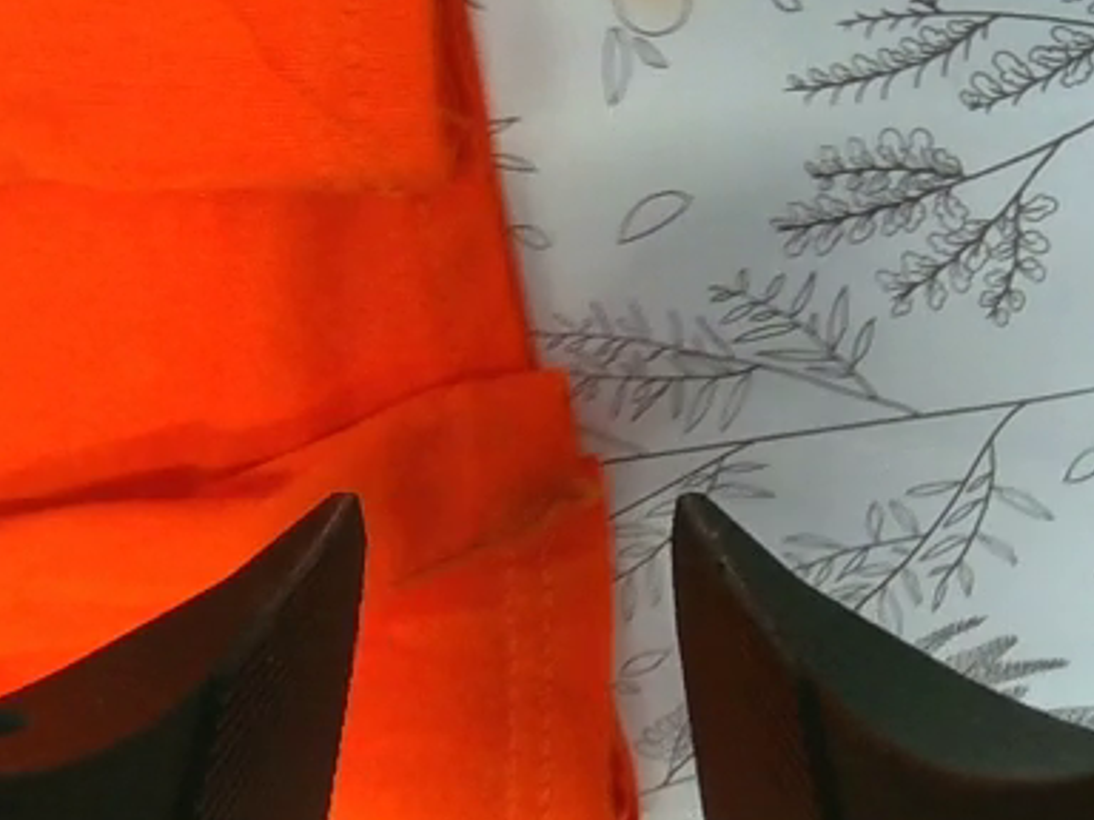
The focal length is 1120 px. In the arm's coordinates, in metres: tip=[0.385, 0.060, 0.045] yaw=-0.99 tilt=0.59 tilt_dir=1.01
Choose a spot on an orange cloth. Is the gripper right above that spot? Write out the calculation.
Orange cloth: at (58, 226)
Going straight down, the gripper lands at: (549, 463)
Error right in the picture ≈ -0.086 m
Error up in the picture ≈ 0.030 m
Picture right, in the arm's axes = (cos(yaw), sin(yaw)) = (cos(-0.99), sin(-0.99)) = (0.549, -0.836)
Picture up, in the arm's axes = (-sin(yaw), cos(yaw)) = (0.836, 0.549)
Move = error right × picture right + error up × picture up = -0.086 × (0.549, -0.836) + 0.030 × (0.836, 0.549) = (-0.022, 0.088) m
Target = tip + move = (0.385, 0.060) + (-0.022, 0.088) = (0.363, 0.148) m
Length of the move = √((-0.022)² + 0.088²) = 0.091 m
Lined up (within 0.02 m)? 0.091 ≥ 0.02, so no
